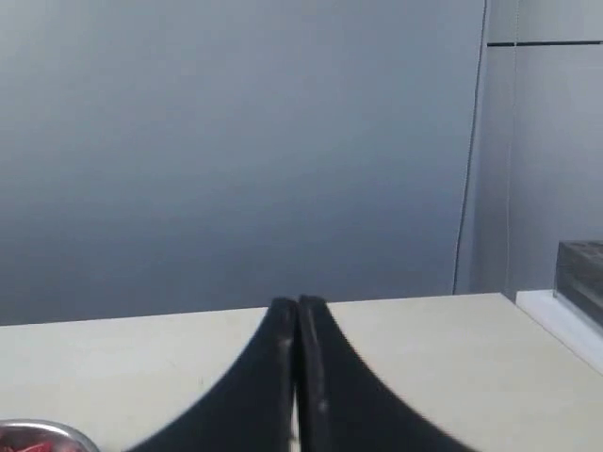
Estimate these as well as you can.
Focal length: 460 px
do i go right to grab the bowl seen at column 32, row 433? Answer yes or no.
No
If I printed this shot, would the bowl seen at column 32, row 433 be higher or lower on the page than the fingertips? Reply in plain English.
In the shot, the bowl seen at column 32, row 433 appears lower than the fingertips.
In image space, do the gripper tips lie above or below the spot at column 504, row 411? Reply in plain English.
In the camera image, the gripper tips are above the spot at column 504, row 411.
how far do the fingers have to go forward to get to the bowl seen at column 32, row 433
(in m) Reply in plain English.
The approach-axis offset between the TCP and the bowl seen at column 32, row 433 is 0.220 m.
